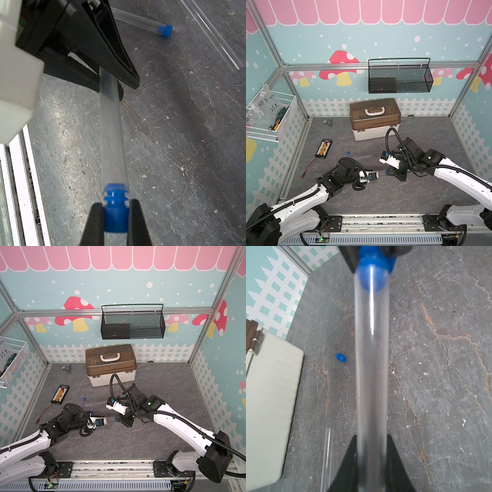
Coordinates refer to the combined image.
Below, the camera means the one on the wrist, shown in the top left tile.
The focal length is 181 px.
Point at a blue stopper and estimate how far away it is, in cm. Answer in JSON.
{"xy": [116, 211], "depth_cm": 8.7}
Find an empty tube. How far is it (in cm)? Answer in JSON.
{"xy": [210, 31], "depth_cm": 28.9}
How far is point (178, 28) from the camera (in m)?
0.299
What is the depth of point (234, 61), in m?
0.275
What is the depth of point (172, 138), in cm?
26.9
